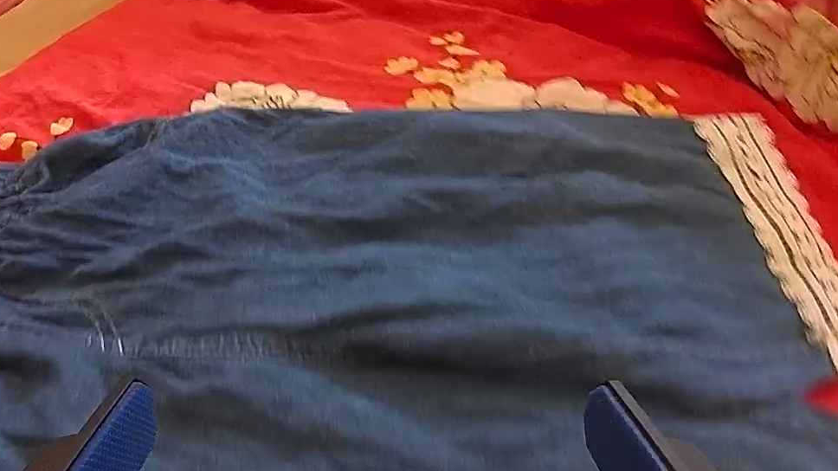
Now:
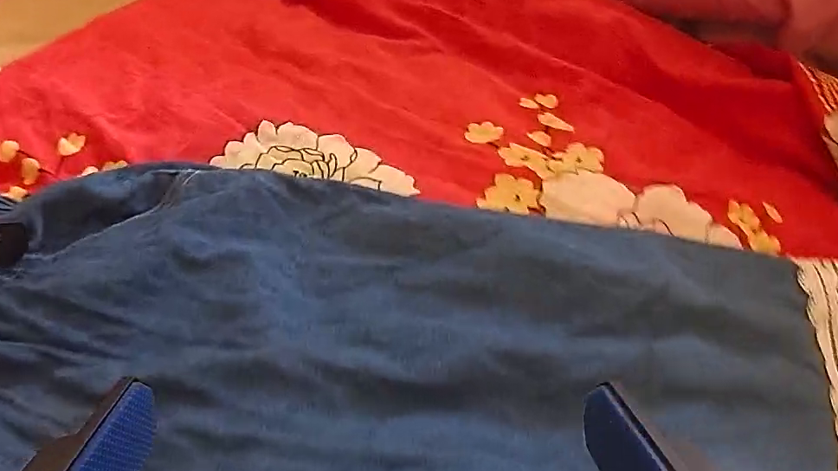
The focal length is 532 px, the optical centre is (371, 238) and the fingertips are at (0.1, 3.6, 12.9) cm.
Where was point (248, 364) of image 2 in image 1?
[230, 222]
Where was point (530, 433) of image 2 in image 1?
[465, 249]
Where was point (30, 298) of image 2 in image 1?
[48, 218]
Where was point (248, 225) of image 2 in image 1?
[217, 146]
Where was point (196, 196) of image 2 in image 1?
[173, 130]
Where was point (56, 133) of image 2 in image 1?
[47, 121]
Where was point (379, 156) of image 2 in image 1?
[317, 92]
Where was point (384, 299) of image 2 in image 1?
[332, 179]
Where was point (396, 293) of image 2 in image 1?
[341, 174]
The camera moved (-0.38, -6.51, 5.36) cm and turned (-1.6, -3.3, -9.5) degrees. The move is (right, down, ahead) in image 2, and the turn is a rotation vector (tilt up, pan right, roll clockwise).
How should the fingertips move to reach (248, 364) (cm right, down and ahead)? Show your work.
In image 1: (230, 222)
Lens distortion: small
Without the rotation = (230, 222) rotated by (1.6, 3.3, 9.5) degrees = (268, 187)
Parallax in y = 187 - 364 = -177 px
Pixels from centre = 187 - 238 = -51 px
Depth = (focal length * move down - pixels from centre * move ahead) / parallax = (532 * (-6.51) - (-51) * 5.36) / (-177) = (-3463.32 - (-273.36)) / (-177) = -3189.96 / (-177) = 18.0 cm
Right of the camera ~ -4.3 cm
Down from the camera ~ 4.4 cm
From the fingertips = (right, down, depth) - fingertips = (-4.3, 4.4, 18.0) - (0.1, 3.6, 12.9) = (-4.4, 0.8, 5.1) cm
Is that point where the fingertips would close? no
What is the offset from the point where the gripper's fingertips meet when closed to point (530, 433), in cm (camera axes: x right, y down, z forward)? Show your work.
In image 1: (465, 249)
Lens distortion: too large to triangulate
Depth ~ 17.6 cm
Right of the camera ~ 5.7 cm
Down from the camera ~ 7.0 cm
From the fingertips = (right, down, depth) - fingertips = (5.7, 7.0, 17.6) - (0.1, 3.6, 12.9) = (5.6, 3.4, 4.7) cm
Is that point where the fingertips would close? no
